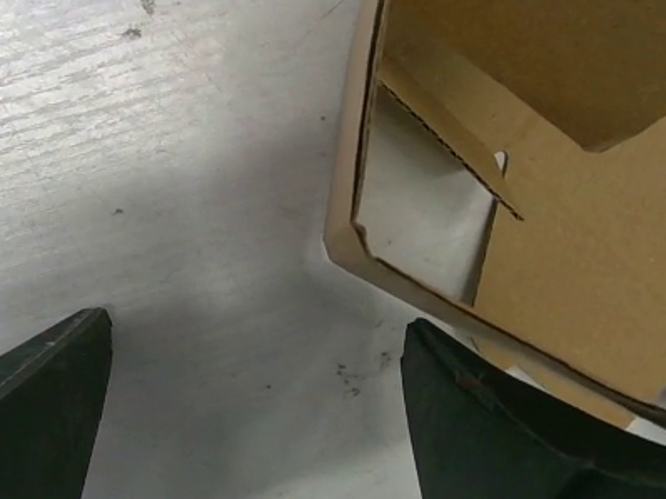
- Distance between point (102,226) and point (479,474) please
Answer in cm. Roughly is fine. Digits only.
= 10
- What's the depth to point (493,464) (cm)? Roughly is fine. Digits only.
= 9
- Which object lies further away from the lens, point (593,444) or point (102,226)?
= point (102,226)
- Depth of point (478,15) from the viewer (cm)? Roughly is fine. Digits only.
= 10
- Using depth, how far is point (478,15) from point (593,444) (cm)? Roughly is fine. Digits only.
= 6
